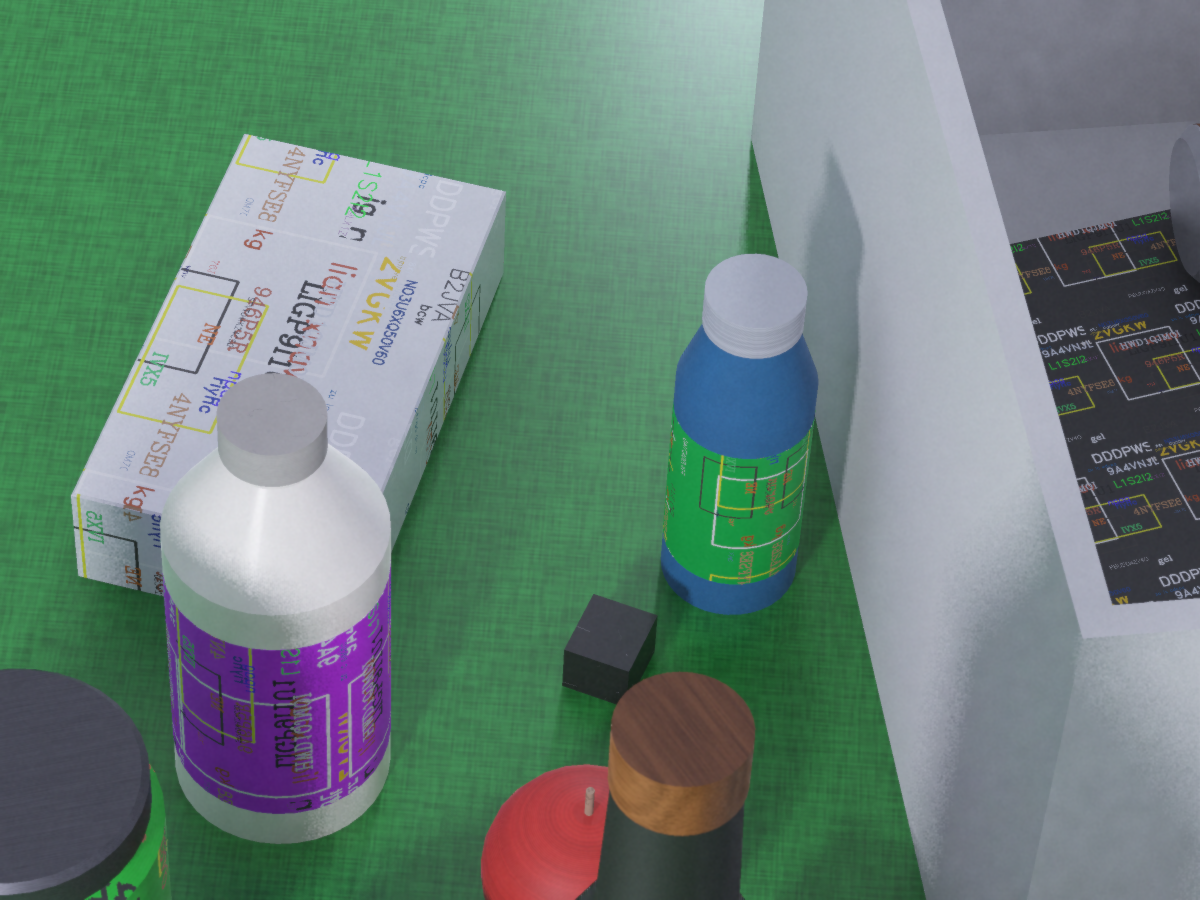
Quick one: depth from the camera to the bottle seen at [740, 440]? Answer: Approximately 1161 millimetres
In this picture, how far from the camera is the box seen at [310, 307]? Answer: Approximately 1247 millimetres
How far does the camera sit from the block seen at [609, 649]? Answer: Approximately 1188 millimetres
